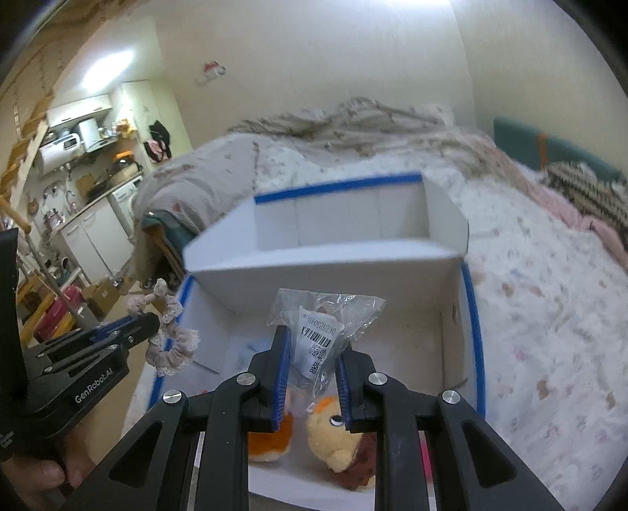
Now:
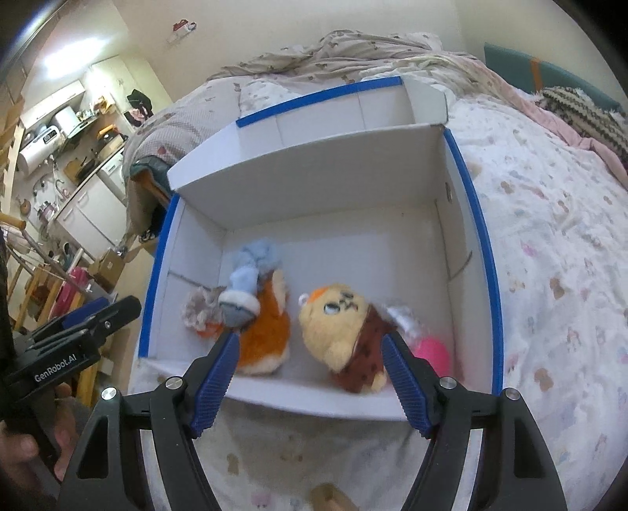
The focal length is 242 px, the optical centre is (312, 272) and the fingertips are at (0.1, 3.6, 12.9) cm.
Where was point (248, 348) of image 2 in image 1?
[255, 443]
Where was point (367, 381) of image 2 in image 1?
[363, 482]
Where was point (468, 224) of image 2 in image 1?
[467, 349]
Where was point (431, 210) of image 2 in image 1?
[435, 323]
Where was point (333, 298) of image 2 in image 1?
[338, 411]
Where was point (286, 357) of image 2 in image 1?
[288, 451]
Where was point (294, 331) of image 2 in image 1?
[298, 432]
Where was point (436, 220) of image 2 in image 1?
[438, 333]
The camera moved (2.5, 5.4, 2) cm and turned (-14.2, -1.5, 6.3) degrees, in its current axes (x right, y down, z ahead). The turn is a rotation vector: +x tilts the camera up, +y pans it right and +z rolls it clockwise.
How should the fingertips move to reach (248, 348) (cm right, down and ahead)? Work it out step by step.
Same point in image 1: (255, 443)
Lens distortion: too large to triangulate
Estimated depth ≈ 23.0 cm
Right of the camera ≈ -6.4 cm
Down from the camera ≈ 7.6 cm
Offset = (right, down, depth) − fingertips = (-6.4, 7.6, 23.0) − (0.1, 3.6, 12.9) = (-6.5, 4.0, 10.1) cm
Between the fingers? no
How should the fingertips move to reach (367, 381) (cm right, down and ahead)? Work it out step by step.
Same point in image 1: (363, 482)
Lens distortion: too large to triangulate
Estimated depth ≈ 17.4 cm
Right of the camera ≈ 4.4 cm
Down from the camera ≈ 8.6 cm
Offset = (right, down, depth) − fingertips = (4.4, 8.6, 17.4) − (0.1, 3.6, 12.9) = (4.3, 5.0, 4.5) cm
Between the fingers? no
